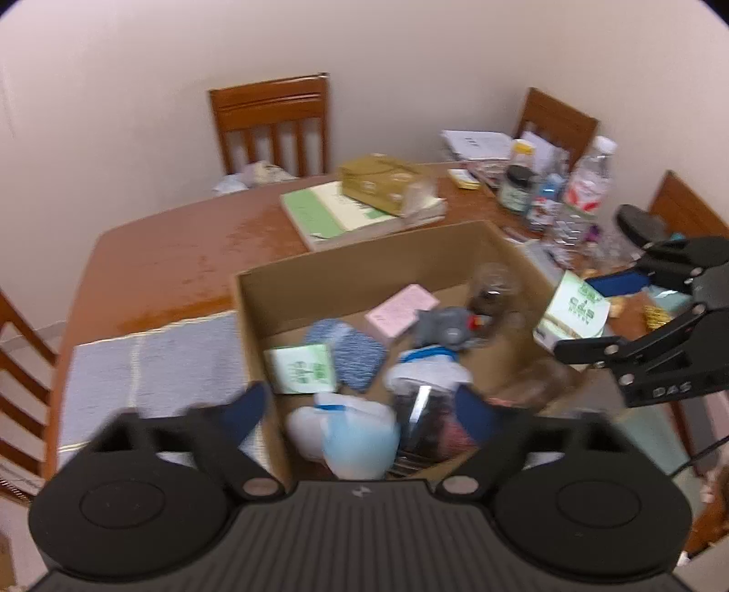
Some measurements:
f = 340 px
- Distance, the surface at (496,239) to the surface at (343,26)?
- 96.9 cm
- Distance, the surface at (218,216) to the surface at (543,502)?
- 61.3 cm
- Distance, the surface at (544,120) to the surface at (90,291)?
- 155.2 cm
